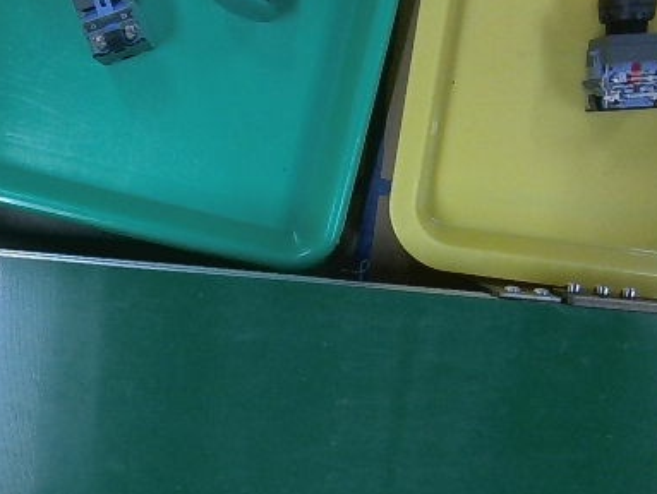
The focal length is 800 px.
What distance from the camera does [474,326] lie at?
40.4 cm

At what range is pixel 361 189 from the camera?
1.522 ft

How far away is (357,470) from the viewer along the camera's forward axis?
40.6 centimetres

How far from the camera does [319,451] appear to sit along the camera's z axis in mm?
404

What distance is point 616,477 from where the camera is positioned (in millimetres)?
416

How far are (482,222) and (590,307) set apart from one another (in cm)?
8.6

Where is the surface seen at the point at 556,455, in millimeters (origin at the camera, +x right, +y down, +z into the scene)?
(116, 107, 412)

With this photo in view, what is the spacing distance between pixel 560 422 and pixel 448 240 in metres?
0.112

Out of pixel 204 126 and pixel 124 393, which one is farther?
pixel 204 126

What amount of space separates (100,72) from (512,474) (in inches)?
12.25

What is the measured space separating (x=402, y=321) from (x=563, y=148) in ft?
0.494

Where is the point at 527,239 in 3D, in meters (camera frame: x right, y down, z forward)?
(0.114, -0.004, 0.468)

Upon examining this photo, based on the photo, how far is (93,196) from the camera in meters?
0.442

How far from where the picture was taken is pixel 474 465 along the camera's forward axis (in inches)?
16.14

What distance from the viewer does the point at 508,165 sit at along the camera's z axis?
46.7 cm

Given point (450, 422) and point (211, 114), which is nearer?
point (450, 422)

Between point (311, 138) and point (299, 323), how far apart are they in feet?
0.381

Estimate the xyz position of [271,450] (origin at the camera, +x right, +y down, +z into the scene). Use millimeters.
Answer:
(-29, 104, 402)

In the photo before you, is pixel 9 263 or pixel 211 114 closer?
pixel 9 263

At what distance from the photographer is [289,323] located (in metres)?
0.397

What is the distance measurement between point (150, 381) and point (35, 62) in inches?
7.60
